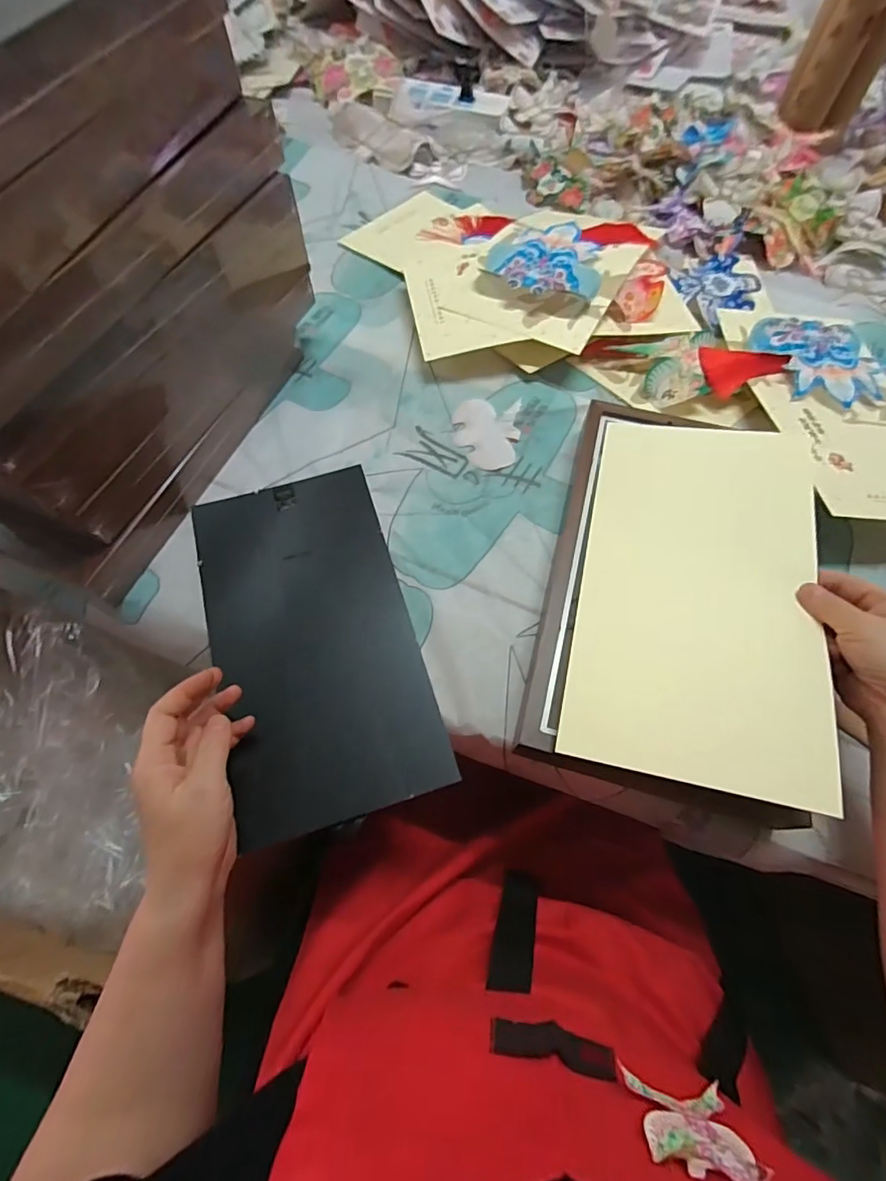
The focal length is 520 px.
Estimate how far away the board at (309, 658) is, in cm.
45.9
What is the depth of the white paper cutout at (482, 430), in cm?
55.2
